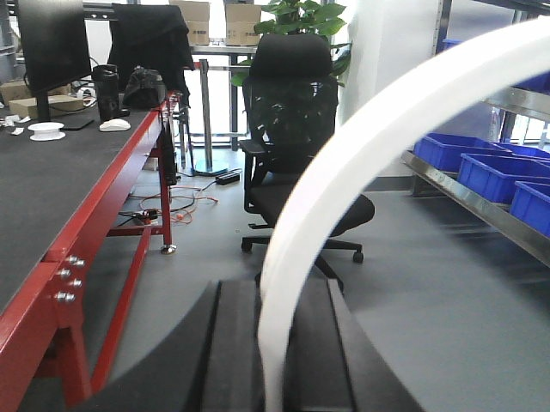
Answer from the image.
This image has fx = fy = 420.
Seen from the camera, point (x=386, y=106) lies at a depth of 7.9 cm.
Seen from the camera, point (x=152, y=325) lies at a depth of 171.1 cm.
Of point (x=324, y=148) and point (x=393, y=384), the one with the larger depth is point (x=324, y=148).
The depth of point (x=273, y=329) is 8.6 cm.
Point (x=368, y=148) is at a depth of 7.6 cm.
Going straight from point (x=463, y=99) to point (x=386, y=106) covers 1.3 cm.
